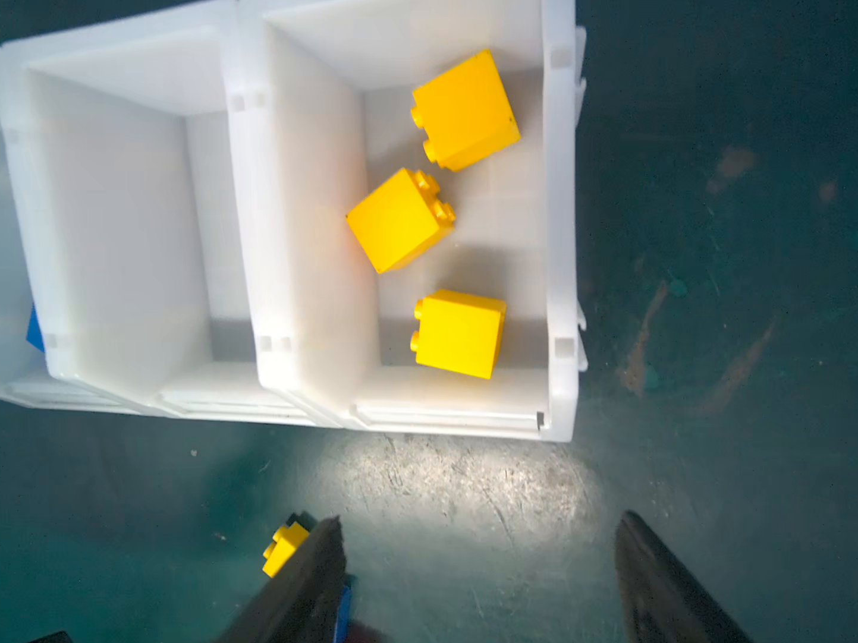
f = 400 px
1. Is the gap between the gripper fingertips and the yellow brick at pixel (x=402, y=220) at most 8cm, measured in a straight line? Format: JSON
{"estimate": false}
2. Does the yellow brick at pixel (x=402, y=220) need to move down or up in the image so that it reaches the yellow lego at pixel (x=465, y=116)? Format: JSON
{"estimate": "up"}
3. If the gripper moves 20cm straight forward, do its fingertips overshoot the position level with the yellow lego at pixel (x=465, y=116)? Format: JSON
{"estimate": true}
